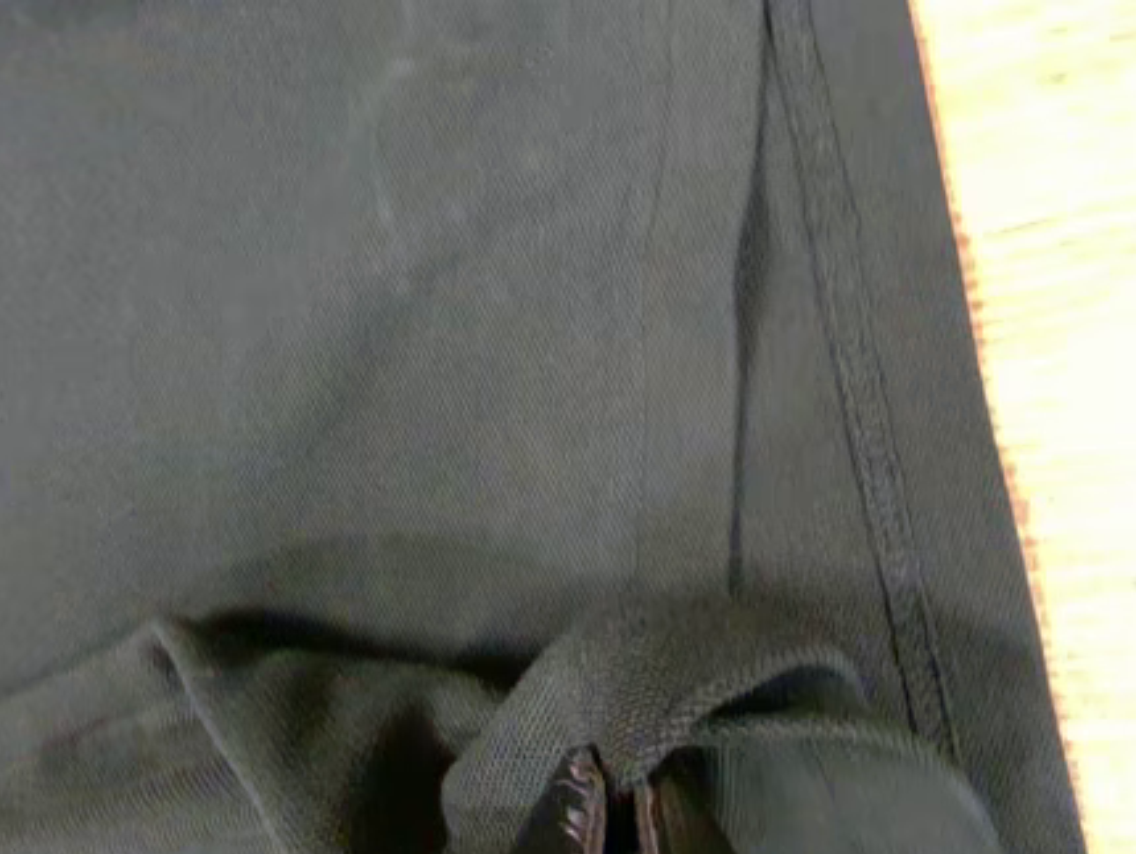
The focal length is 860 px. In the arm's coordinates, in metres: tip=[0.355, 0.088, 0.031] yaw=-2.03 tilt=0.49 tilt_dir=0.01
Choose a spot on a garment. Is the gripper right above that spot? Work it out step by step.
Garment: at (389, 329)
Spot straight below the gripper: (700, 695)
Gap right in the image ≈ -0.055 m
Gap up in the image ≈ 0.060 m
Image right, in the arm's axes = (cos(yaw), sin(yaw)) = (cos(-2.03), sin(-2.03)) = (-0.443, -0.896)
Image up, in the arm's axes = (-sin(yaw), cos(yaw)) = (0.896, -0.443)
Move = gap right × image right + gap up × image up = -0.055 × (-0.443, -0.896) + 0.060 × (0.896, -0.443) = (0.078, 0.023) m
New position = tip + move = (0.355, 0.088) + (0.078, 0.023) = (0.433, 0.111) m
Distance to move = √(0.078² + 0.023²) = 0.081 m
Lined up (within 0.02 m)? 0.081 ≥ 0.02, so no
